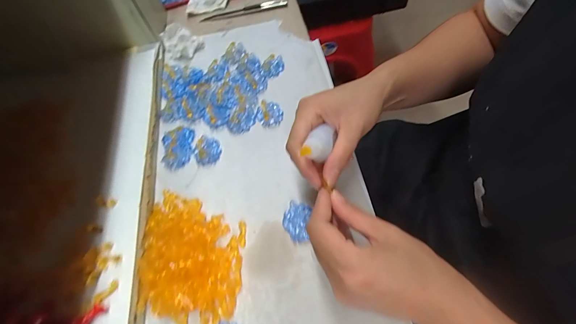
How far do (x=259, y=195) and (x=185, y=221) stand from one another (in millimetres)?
76

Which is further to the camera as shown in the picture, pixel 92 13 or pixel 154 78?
pixel 92 13

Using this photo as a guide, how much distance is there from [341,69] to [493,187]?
0.715 m

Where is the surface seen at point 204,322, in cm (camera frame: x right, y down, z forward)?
(-7.0, 13.4, 23.2)

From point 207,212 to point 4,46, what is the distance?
0.407 metres

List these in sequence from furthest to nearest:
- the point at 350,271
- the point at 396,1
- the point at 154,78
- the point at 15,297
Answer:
the point at 396,1 → the point at 154,78 → the point at 15,297 → the point at 350,271

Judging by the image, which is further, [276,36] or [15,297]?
[276,36]

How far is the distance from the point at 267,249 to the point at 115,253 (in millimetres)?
138

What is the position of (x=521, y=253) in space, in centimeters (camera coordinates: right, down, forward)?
(16.4, 6.4, 19.6)

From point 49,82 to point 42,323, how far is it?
34.1 centimetres

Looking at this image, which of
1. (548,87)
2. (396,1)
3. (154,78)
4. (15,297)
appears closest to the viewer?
(548,87)

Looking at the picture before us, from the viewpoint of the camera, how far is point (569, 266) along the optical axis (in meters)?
0.168

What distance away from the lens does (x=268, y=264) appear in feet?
0.821

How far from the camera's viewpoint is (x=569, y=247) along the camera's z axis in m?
0.168

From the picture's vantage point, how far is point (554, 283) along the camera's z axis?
0.175m

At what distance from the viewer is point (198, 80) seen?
36.9cm

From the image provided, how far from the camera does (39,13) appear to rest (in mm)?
396

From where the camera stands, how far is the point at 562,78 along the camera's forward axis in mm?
187

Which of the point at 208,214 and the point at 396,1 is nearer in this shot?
the point at 208,214

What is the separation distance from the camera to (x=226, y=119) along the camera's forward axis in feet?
1.110

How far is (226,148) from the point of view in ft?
1.053

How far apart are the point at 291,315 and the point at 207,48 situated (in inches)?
14.62

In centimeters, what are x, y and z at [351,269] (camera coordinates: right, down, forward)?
(3.8, 6.5, 16.7)
